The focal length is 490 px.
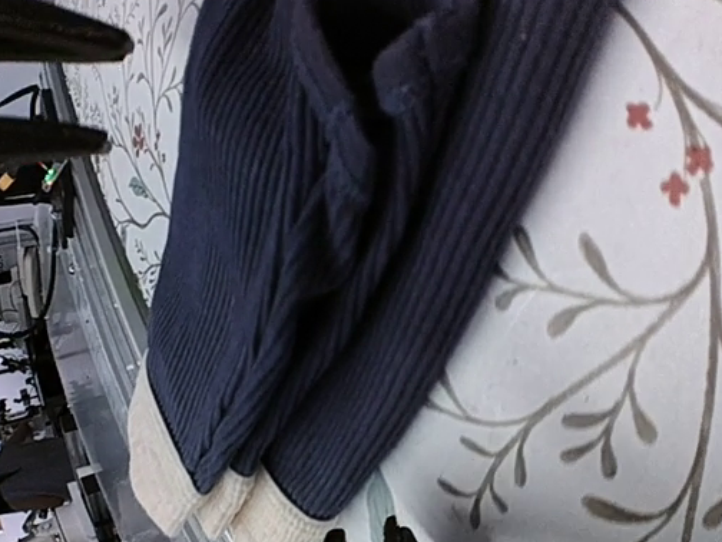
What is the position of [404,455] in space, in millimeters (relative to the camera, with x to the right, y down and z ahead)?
(9, 39, 98)

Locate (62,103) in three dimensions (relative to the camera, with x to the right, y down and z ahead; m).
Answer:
(-0.280, -0.160, 0.384)

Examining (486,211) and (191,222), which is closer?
(486,211)

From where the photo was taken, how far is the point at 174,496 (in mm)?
120

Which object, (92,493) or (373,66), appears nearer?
(373,66)

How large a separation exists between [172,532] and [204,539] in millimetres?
127

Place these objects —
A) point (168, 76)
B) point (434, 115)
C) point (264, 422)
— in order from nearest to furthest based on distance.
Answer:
point (434, 115)
point (264, 422)
point (168, 76)

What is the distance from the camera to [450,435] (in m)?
0.09

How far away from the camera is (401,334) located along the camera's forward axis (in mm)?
82

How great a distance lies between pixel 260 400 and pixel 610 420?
62 millimetres

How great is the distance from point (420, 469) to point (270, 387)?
3.6 cm

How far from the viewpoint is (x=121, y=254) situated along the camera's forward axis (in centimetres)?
29.0

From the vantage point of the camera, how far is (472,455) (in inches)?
3.32

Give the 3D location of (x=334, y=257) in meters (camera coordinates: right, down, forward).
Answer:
(-0.004, -0.002, 0.074)

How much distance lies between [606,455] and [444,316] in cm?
3.4

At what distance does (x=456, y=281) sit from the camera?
74mm

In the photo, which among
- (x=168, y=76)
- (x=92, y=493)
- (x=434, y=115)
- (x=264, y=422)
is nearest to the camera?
(x=434, y=115)

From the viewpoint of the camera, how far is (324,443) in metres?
0.10

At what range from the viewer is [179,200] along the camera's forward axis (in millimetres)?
114

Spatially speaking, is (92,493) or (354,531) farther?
(92,493)

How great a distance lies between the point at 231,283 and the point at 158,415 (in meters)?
0.06

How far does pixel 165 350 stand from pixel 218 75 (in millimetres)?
72

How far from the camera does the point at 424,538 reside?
0.317ft
